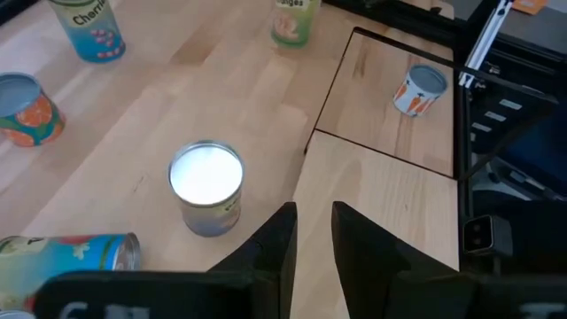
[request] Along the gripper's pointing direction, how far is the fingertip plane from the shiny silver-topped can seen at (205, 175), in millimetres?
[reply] 142 millimetres forward.
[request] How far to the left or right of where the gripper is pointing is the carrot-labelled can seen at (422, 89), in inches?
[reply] Should be 7.7 inches to the right.
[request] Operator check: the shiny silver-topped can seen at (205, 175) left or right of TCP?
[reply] Left, as far as I can tell.
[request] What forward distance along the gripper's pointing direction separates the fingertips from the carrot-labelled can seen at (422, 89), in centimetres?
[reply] Approximately 34.9 centimetres.
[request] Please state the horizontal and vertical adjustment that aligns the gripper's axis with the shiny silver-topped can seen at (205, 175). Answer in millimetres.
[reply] It's 83 millimetres to the left and 44 millimetres down.
